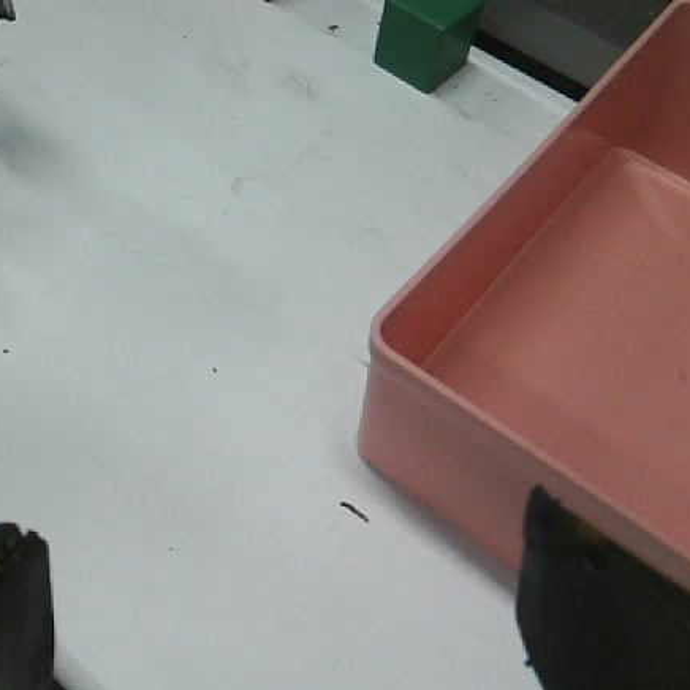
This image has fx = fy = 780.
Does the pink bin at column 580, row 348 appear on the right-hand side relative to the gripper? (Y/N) Y
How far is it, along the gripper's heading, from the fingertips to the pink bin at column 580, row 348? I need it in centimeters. ~30.2cm
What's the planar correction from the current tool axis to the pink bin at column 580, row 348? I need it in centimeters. right by 16.5cm, down by 7.1cm
